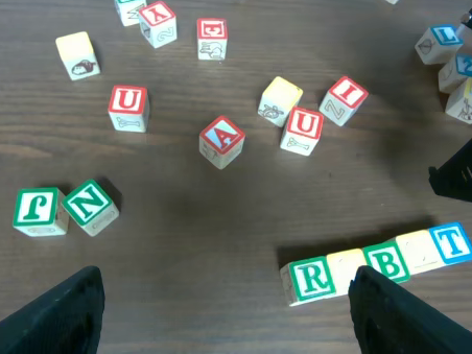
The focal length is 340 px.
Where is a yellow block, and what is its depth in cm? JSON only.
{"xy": [74, 46], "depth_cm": 32.3}
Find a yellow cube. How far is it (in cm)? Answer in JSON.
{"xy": [281, 96], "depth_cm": 31.7}
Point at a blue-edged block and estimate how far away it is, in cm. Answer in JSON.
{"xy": [448, 234], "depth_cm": 27.1}
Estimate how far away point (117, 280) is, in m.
0.265
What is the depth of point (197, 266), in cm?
27.4
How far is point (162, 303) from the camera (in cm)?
26.0
